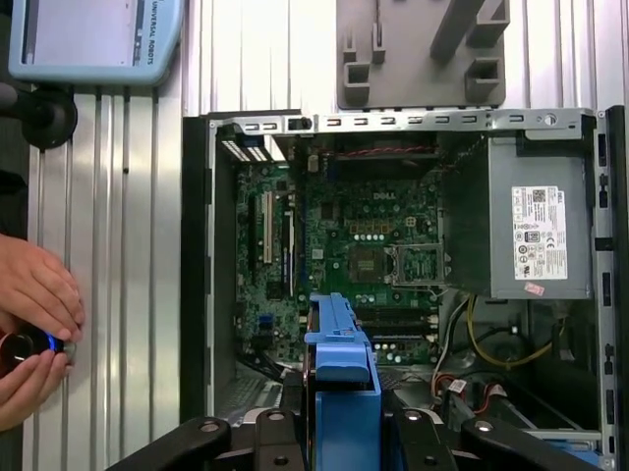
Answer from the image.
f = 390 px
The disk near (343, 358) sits 13 cm from the camera.
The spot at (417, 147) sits 33 cm from the camera.
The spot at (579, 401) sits 34 cm from the camera.
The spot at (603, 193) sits 31 cm from the camera.
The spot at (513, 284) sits 32 cm from the camera.
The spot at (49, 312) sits 48 cm from the camera.
